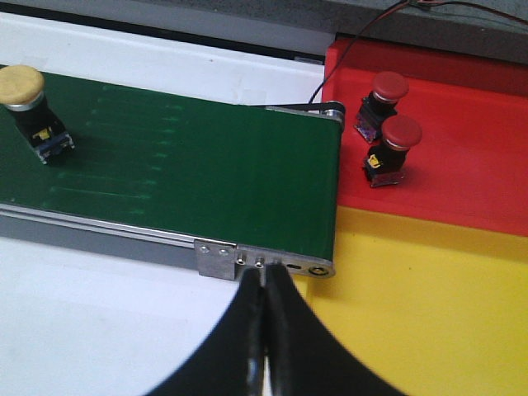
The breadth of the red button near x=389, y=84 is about 4 centimetres.
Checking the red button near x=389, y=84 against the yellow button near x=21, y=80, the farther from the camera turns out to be the red button.
